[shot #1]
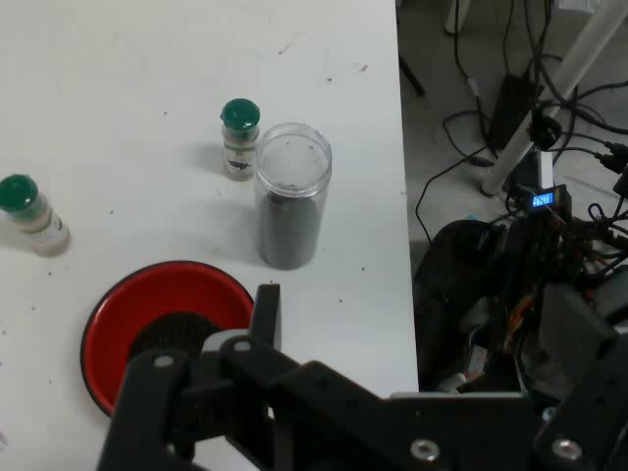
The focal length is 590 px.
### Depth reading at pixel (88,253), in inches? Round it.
24 inches

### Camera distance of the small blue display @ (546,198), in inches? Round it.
37 inches

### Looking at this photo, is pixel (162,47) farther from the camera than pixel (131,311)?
Yes

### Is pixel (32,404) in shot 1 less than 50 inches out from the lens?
Yes

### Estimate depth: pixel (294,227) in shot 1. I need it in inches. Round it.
21 inches

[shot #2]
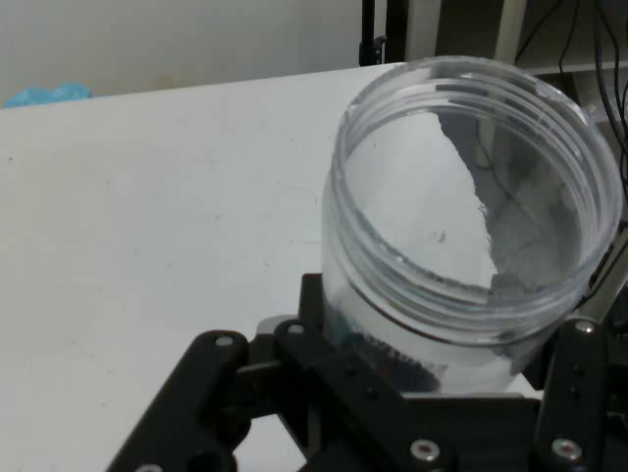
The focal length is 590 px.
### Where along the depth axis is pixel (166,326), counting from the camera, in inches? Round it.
21 inches

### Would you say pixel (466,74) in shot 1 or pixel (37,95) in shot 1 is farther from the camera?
Pixel (466,74) in shot 1

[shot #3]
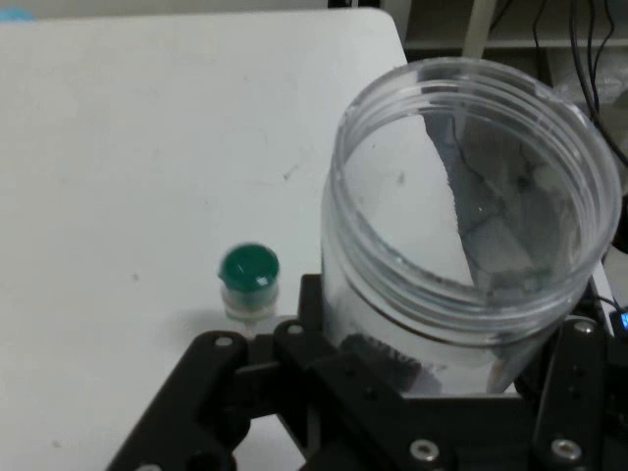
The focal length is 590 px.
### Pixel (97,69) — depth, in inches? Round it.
25 inches

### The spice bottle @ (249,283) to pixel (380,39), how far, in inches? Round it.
17 inches

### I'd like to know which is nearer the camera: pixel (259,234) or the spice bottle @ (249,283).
The spice bottle @ (249,283)

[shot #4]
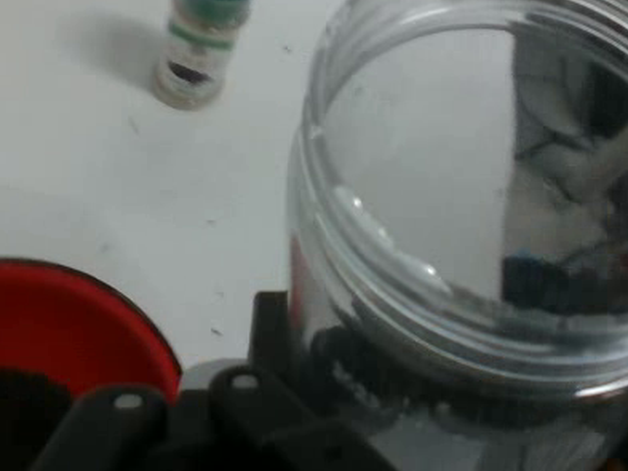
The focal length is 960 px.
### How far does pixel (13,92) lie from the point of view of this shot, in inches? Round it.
19 inches

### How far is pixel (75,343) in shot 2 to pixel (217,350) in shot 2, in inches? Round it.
17 inches

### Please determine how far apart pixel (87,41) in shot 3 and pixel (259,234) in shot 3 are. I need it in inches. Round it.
13 inches

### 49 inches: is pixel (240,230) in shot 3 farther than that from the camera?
No

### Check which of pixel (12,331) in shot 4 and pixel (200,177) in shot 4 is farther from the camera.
Pixel (200,177) in shot 4

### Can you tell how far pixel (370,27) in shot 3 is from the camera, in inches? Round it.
27 inches

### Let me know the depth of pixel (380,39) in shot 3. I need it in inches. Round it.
27 inches

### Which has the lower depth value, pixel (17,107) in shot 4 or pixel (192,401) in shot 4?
Pixel (192,401) in shot 4

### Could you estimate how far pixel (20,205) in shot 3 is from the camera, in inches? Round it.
21 inches

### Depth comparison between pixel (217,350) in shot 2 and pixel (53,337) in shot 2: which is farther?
Pixel (53,337) in shot 2

